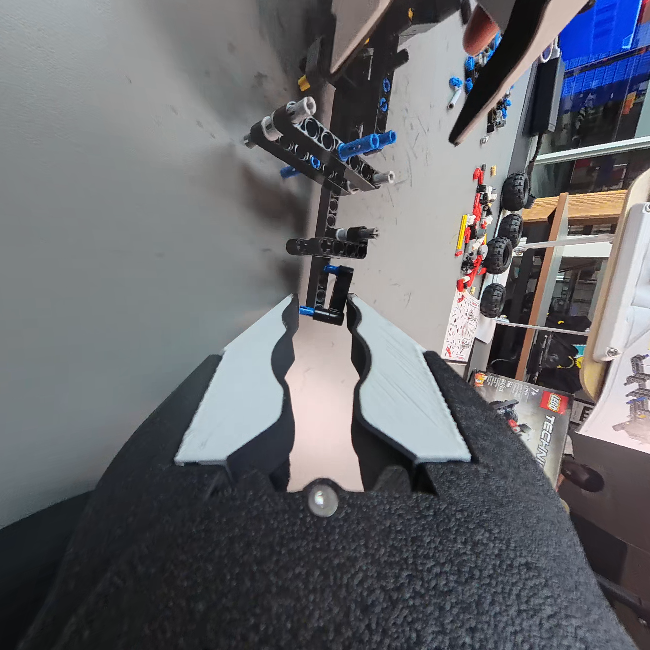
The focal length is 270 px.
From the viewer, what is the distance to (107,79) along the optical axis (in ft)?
0.277

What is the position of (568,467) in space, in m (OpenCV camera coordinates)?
(1.434, 0.835, 1.603)

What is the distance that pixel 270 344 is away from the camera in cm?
9.8

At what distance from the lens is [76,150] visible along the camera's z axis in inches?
3.24

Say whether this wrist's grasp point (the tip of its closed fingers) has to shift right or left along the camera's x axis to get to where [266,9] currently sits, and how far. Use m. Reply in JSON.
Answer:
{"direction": "left", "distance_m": 0.025}

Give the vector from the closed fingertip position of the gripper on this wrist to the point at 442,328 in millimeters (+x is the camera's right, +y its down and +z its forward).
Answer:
(150, 19, 196)

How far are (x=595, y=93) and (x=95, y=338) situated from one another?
5443 mm

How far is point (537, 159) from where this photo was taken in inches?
125.44

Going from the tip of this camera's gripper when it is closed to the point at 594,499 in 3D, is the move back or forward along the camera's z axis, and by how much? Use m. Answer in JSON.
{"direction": "forward", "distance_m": 1.308}

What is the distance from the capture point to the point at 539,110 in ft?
1.555

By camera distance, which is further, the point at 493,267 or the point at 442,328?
the point at 493,267

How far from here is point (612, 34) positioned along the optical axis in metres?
0.473

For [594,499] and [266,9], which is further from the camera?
[594,499]

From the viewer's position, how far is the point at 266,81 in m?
0.121

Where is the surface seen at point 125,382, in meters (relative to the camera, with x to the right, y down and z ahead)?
(-0.075, 0.022, 0.103)

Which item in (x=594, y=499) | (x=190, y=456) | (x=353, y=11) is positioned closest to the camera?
(x=190, y=456)

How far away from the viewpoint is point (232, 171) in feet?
0.387

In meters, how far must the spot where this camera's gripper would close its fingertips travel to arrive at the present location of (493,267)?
0.368

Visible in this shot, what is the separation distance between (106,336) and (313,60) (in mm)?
133

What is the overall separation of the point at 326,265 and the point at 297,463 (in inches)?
5.22

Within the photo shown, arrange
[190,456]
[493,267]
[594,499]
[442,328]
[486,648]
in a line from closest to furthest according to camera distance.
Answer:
[486,648], [190,456], [442,328], [493,267], [594,499]

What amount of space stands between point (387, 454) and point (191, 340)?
0.303 feet

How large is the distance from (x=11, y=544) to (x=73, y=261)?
88mm

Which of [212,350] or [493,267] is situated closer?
[212,350]

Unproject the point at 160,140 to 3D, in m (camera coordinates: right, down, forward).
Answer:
(-0.059, -0.066, 0.097)

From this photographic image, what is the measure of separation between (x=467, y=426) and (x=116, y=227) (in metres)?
0.125

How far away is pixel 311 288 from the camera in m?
0.152
